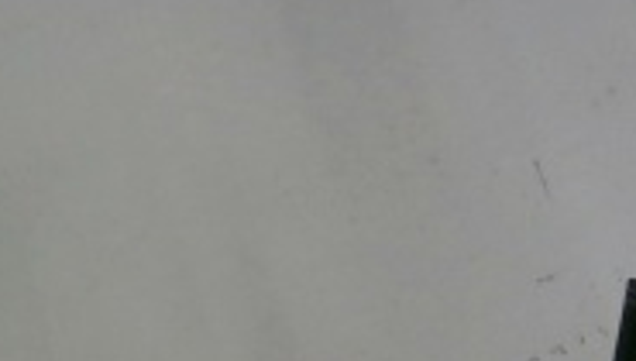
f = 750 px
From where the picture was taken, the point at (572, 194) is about 31 cm away.
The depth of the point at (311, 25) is 31 cm.
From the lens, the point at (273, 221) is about 29 cm away.
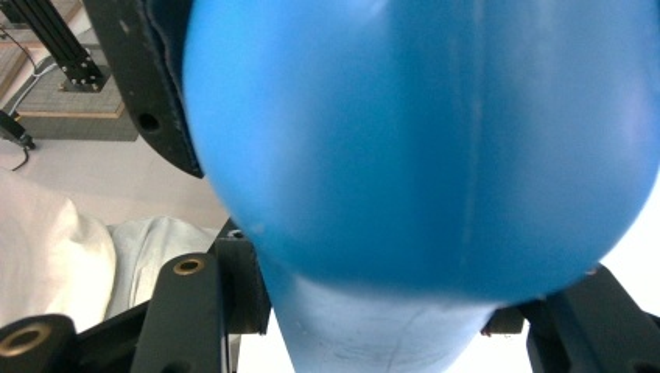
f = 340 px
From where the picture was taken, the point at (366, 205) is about 5 cm away.
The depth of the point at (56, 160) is 117 cm.
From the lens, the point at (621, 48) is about 4 cm away.
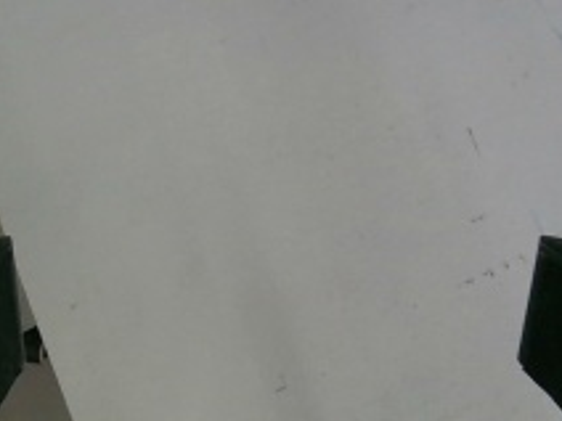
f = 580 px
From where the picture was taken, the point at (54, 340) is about 27 cm away.
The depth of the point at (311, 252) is 29 cm.
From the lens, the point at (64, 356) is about 27 cm away.
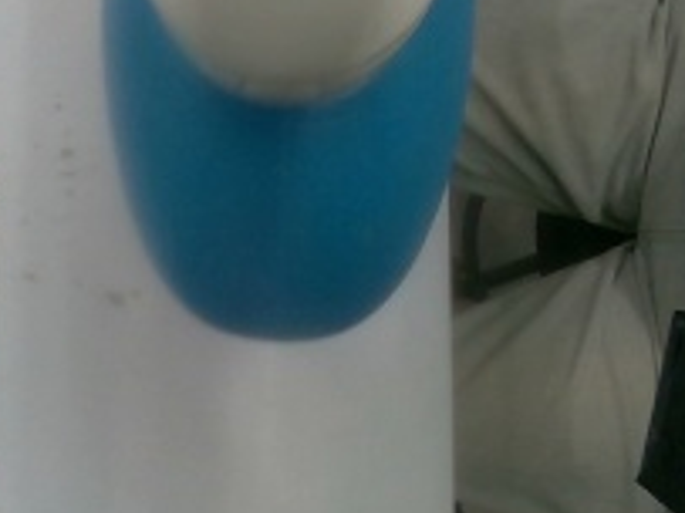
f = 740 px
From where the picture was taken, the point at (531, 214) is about 63 cm away.
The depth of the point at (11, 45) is 35 cm.
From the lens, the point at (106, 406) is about 34 cm away.
